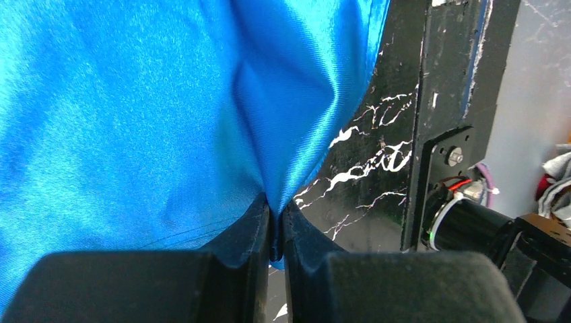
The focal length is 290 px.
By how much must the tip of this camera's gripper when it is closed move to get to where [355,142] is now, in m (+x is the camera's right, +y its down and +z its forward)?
(0.057, -0.033, 0.061)

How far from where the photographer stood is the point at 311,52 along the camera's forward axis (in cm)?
11.6

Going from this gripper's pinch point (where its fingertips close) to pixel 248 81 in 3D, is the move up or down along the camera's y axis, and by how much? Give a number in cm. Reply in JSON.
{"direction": "up", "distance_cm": 5.8}

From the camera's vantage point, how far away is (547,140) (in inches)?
16.66

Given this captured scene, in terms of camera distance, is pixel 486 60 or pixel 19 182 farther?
pixel 486 60

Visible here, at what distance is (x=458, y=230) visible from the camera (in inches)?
10.74

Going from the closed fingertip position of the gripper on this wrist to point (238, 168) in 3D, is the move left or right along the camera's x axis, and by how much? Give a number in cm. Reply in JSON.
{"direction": "left", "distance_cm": 2.1}

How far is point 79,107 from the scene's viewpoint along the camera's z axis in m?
0.117

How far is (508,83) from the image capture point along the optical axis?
298 mm

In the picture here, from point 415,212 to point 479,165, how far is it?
0.343 ft

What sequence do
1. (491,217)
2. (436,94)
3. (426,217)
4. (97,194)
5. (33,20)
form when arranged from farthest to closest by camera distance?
(426,217) → (491,217) → (436,94) → (97,194) → (33,20)

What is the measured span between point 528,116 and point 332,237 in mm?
315

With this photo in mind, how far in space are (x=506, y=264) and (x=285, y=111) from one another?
0.226m

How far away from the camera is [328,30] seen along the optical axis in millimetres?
114

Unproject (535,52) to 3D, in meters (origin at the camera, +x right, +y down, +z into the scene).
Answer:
(0.271, -0.119, 0.305)

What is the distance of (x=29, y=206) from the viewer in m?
0.121

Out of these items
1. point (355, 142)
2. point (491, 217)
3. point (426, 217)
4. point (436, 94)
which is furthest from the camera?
point (426, 217)

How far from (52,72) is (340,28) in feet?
0.366

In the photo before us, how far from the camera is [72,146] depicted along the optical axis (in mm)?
121

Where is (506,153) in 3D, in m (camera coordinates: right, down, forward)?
(0.285, -0.014, 0.362)

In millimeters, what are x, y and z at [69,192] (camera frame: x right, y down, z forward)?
(-93, 13, 126)

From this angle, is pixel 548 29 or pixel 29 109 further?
pixel 548 29

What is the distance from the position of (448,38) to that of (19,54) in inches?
10.32

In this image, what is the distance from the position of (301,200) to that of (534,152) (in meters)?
0.410

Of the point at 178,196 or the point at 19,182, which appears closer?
the point at 19,182

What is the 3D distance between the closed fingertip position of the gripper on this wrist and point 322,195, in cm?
7.1

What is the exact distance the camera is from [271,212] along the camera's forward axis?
12.8 centimetres
